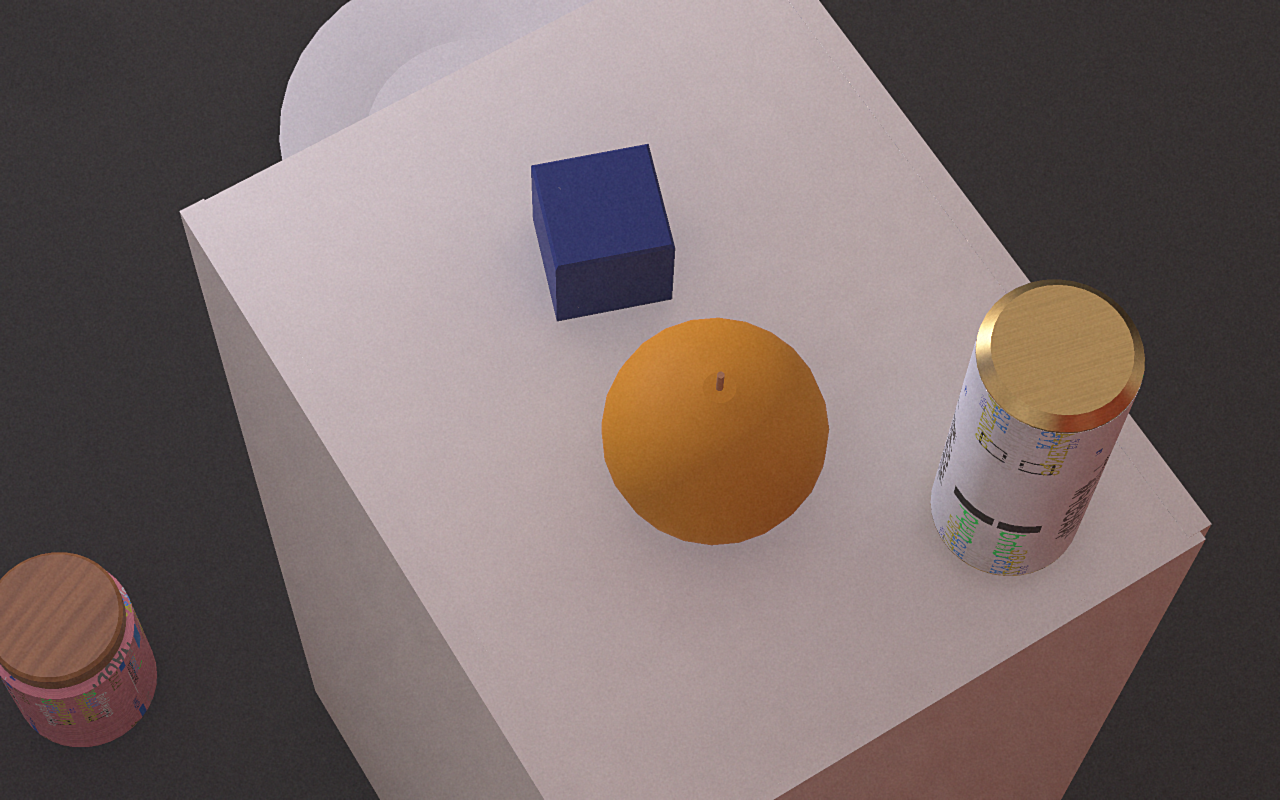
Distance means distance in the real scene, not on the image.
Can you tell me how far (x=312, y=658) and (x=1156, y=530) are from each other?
60.1 centimetres

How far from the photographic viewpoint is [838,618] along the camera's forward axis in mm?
969

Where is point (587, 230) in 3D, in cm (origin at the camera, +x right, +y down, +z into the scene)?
(-1.9, -6.0, 98.2)

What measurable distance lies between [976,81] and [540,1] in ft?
0.90

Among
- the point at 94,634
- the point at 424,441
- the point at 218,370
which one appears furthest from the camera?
the point at 218,370

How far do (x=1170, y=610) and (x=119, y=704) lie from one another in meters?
0.59

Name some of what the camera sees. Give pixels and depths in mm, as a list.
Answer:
- can (1035, 425): 858 mm
- block (603, 232): 981 mm

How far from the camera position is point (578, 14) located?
1069 mm

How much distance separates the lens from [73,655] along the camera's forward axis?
4.705ft

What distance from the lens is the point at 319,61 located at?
5.561 ft

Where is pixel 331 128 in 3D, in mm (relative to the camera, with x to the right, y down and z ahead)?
(-187, -165, 1680)

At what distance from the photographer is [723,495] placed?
3.037 ft

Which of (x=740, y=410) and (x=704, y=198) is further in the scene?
(x=704, y=198)

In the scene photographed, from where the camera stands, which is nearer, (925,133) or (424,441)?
(424,441)

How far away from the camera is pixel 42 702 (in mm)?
1453

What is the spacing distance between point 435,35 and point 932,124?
31.1cm

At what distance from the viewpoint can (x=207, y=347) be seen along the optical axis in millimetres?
1630

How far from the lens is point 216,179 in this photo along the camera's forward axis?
167.6cm
